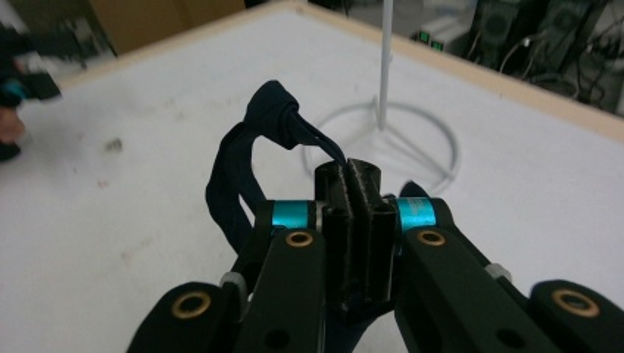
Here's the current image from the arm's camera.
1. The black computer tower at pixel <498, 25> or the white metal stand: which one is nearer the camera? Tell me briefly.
The white metal stand is in front.
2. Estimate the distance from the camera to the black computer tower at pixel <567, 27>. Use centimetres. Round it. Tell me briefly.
125 cm or so.
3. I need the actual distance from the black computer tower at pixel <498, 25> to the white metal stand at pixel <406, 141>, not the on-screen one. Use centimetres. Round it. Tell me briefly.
It's about 129 cm.
